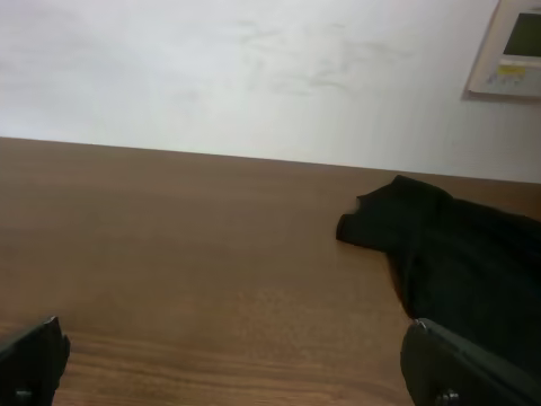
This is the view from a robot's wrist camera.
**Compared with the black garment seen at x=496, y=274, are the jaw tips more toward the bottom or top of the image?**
The jaw tips are nearer the bottom of the image than the black garment seen at x=496, y=274.

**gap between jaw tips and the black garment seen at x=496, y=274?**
38.2 cm from the fingertips.

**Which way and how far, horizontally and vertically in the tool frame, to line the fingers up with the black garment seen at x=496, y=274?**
Go 26.4 cm right and 14.8 cm down.

